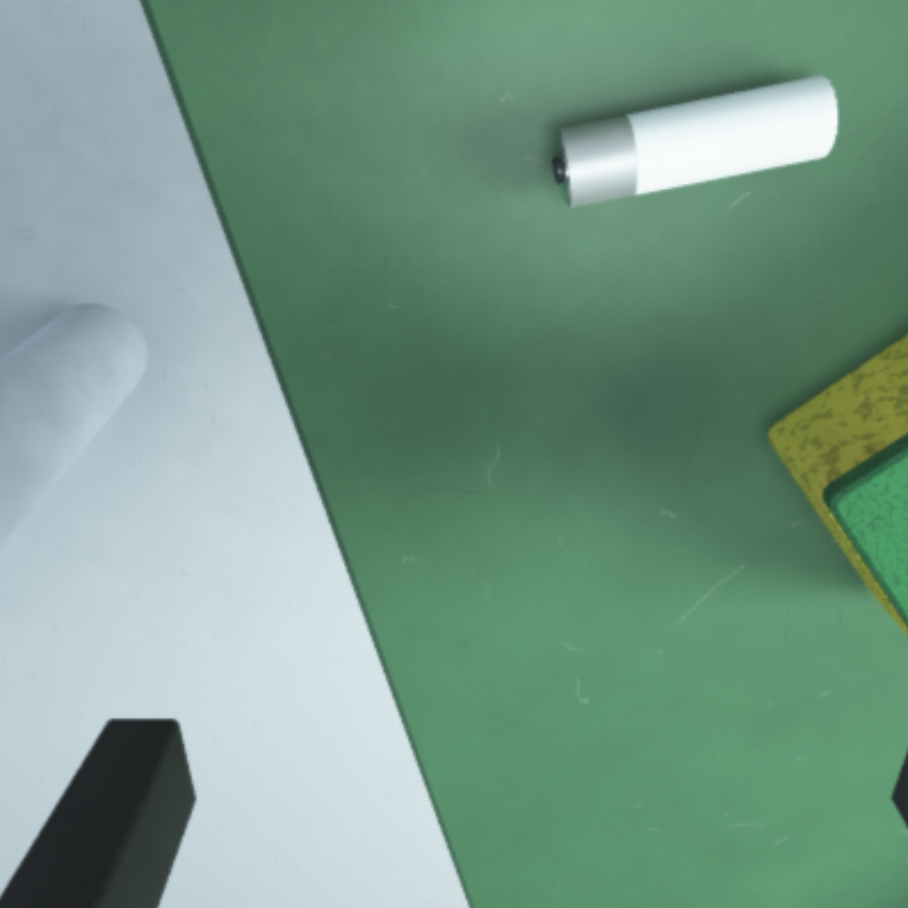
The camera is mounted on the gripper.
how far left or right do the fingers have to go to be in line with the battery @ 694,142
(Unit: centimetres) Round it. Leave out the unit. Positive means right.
3
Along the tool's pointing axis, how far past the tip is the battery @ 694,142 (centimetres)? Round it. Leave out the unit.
9
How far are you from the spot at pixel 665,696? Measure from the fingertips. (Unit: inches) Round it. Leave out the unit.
6
